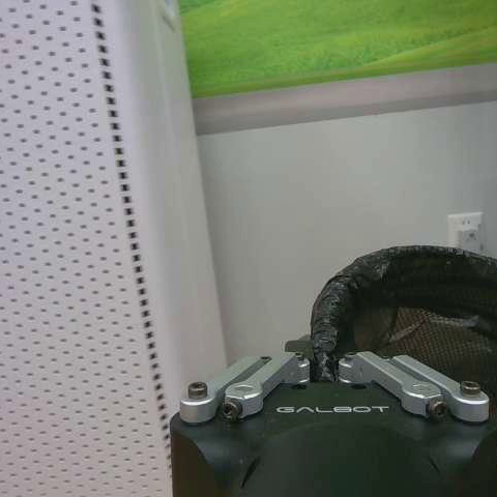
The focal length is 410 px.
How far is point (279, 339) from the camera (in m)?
1.069
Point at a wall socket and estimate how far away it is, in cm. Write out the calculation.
Location: (466, 227)
Opposite edges: (448, 232), (483, 232)
Size in pixels = 483 − 448 = 35 px
Real size ≈ 8.0 cm
Distance = focal length × real size ÷ size in pixels = 410 × 8.0 ÷ 35 = 93.7 cm
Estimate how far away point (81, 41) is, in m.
0.442
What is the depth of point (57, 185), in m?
0.467
